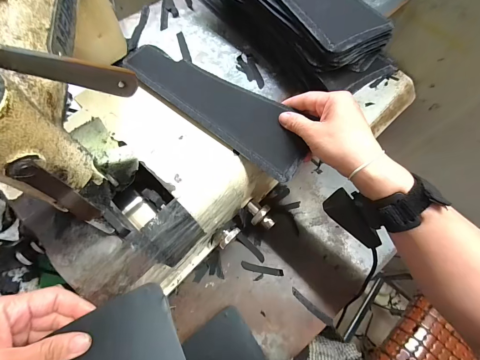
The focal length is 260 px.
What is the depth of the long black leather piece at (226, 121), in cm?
31.9
